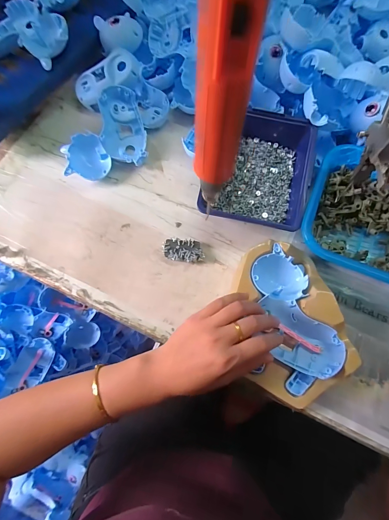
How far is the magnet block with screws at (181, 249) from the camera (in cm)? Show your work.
Edges: (163, 248), (203, 252)
Physical span ~ 5.9 cm
Apparent span = sqrt((203 - 163)**2 + (252 - 248)**2) = 40 px
Focal length ~ 280 px
Distance from the camera = focal length * physical span / apparent span = 280 * 5.9 / 40 = 41.3 cm
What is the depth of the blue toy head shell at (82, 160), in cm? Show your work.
Edges: (65, 157), (110, 157)
Physical span ~ 7.0 cm
Apparent span = 110 - 65 = 45 px
Distance from the camera = focal length * physical span / apparent span = 280 * 7.0 / 45 = 43.6 cm
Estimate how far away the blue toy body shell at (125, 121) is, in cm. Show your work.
Edges: (120, 86), (124, 162)
Physical span ~ 12.3 cm
Apparent span = sqrt((124 - 120)**2 + (162 - 86)**2) = 76 px
Distance from the camera = focal length * physical span / apparent span = 280 * 12.3 / 76 = 45.3 cm
